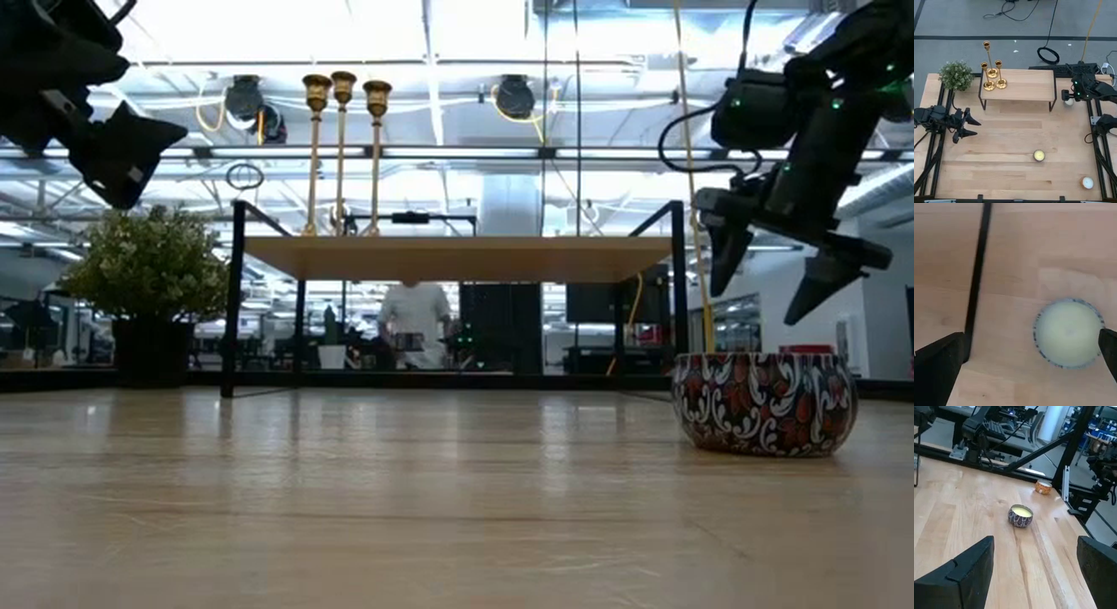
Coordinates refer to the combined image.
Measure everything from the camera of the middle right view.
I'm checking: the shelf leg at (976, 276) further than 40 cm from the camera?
no
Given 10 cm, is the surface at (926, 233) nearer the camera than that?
no
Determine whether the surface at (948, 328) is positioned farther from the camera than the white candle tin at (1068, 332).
yes
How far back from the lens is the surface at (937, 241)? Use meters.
0.245 m
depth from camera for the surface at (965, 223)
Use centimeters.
23.3 cm
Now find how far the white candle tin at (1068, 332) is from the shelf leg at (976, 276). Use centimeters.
12.8 cm
